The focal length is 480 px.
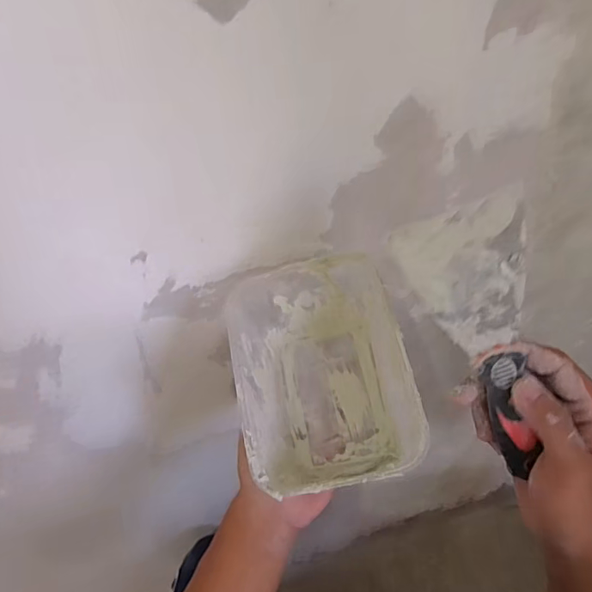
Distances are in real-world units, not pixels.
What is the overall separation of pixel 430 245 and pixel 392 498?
832 mm

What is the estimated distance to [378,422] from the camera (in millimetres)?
371

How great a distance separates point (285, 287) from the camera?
0.396 m

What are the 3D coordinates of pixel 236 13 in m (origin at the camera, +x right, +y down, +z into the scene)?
(-0.034, -0.164, 0.315)

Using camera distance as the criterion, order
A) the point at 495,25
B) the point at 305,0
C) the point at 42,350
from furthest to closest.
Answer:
the point at 42,350 → the point at 495,25 → the point at 305,0

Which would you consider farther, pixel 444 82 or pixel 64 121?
pixel 444 82

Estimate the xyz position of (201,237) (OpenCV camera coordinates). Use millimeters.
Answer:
(-75, -44, 405)

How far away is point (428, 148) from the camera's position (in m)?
0.400

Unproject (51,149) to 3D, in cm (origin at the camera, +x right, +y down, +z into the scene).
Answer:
(-15.8, -9.2, 34.0)

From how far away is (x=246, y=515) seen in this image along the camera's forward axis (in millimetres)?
360

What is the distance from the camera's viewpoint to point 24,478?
552mm

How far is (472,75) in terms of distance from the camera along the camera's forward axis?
1.226 feet

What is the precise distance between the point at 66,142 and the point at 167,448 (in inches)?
14.46

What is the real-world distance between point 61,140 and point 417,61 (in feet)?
0.803

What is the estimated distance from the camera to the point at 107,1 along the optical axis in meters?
0.297

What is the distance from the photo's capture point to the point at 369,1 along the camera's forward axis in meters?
0.328

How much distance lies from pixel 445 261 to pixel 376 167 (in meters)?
0.154

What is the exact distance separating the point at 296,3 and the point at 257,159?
9.9 centimetres

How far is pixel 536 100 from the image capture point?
0.398 metres

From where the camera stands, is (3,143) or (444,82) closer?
(3,143)

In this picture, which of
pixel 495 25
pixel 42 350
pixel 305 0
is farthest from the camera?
pixel 42 350

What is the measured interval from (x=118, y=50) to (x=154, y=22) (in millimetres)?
27

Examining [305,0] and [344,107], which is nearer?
[305,0]
